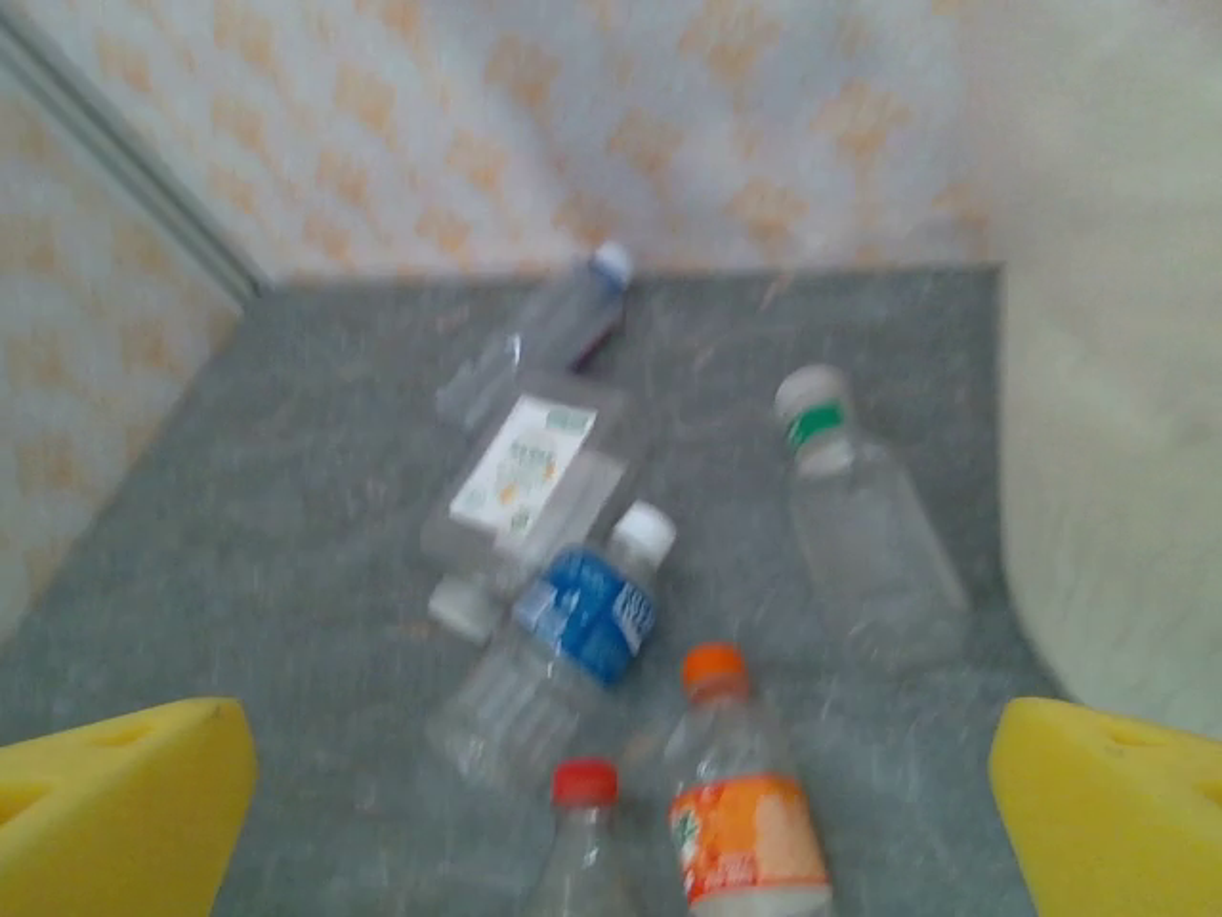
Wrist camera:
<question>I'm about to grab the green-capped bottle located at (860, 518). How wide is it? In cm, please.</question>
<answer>roughly 5.9 cm</answer>
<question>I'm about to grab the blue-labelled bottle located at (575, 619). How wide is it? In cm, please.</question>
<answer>roughly 6.4 cm</answer>
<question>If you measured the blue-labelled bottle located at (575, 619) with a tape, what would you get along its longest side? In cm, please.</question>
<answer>roughly 16.2 cm</answer>
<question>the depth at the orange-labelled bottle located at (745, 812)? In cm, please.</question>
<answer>roughly 29.6 cm</answer>
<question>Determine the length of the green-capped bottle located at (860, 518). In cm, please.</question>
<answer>roughly 16.4 cm</answer>
